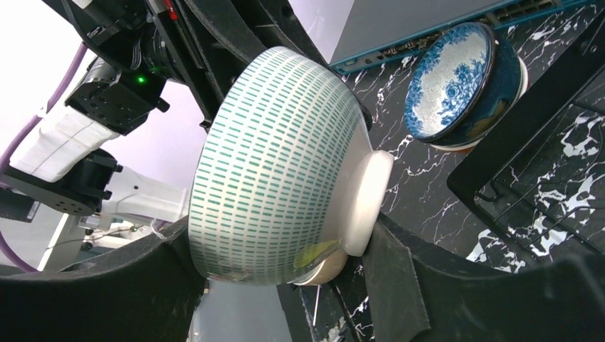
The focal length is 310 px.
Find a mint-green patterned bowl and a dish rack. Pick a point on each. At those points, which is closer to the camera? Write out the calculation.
Mint-green patterned bowl: pixel (292, 174), depth ≈ 9.9 cm
Dish rack: pixel (528, 179), depth ≈ 30.1 cm
Depths: 9.9 < 30.1
Answer: mint-green patterned bowl
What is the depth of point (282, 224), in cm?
10.1
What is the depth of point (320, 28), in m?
0.746
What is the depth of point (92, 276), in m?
0.060
